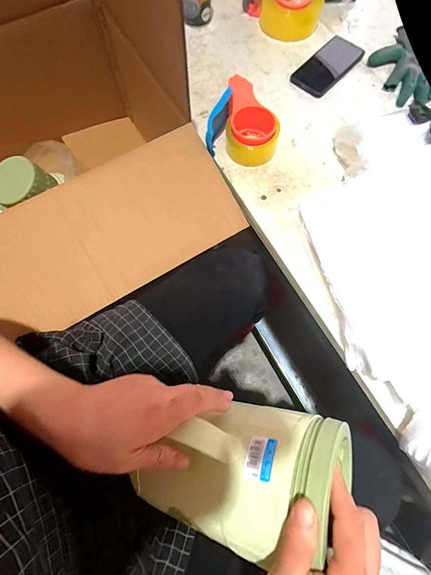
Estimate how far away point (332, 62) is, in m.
0.645
